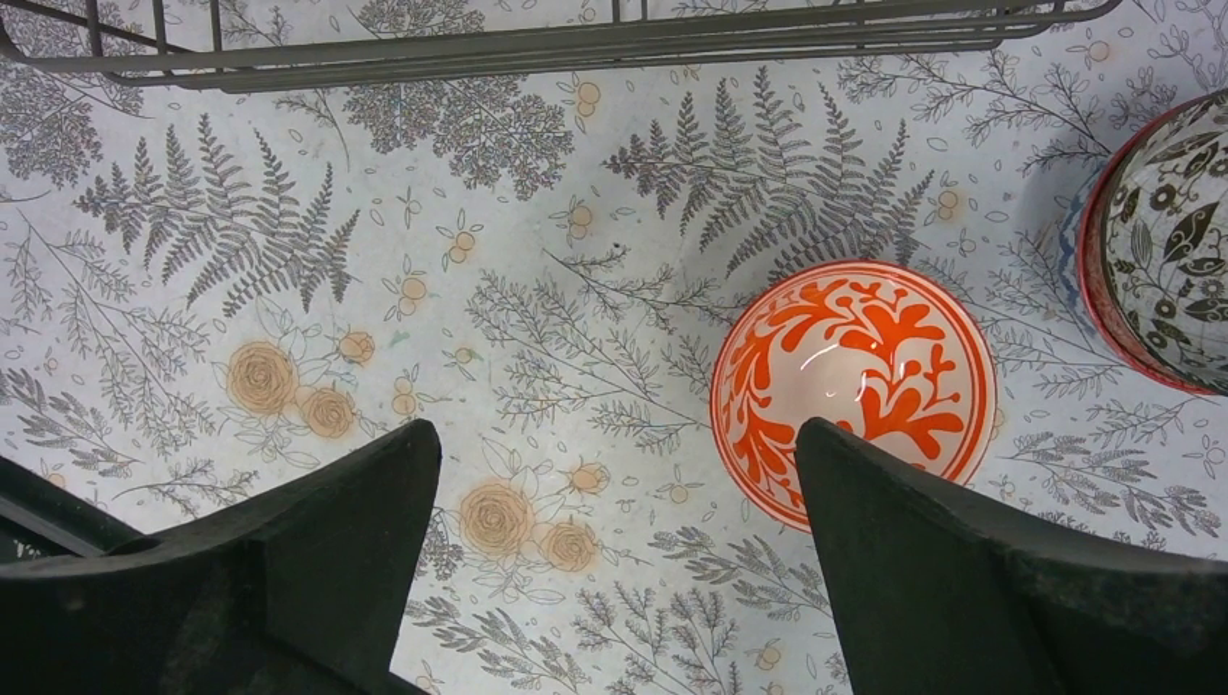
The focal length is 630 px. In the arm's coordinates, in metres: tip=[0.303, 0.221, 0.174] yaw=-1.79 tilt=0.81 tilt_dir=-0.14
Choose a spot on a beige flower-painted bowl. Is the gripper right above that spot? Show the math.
Beige flower-painted bowl: pixel (855, 348)
Where the gripper would land: (649, 367)
Error right in the image ≈ 0.098 m
Error up in the image ≈ 0.012 m
Image right, in the arm's axes = (cos(yaw), sin(yaw)) = (cos(-1.79), sin(-1.79)) = (-0.217, -0.976)
Image up, in the arm's axes = (-sin(yaw), cos(yaw)) = (0.976, -0.217)
Move = error right × image right + error up × image up = 0.098 × (-0.217, -0.976) + 0.012 × (0.976, -0.217) = (-0.010, -0.098) m
Goal = tip + move = (0.303, 0.221) + (-0.010, -0.098) = (0.293, 0.123) m
Length of the move = √((-0.010)² + (-0.098)²) = 0.099 m
Lined up (within 0.02 m)? 0.099 ≥ 0.02, so no
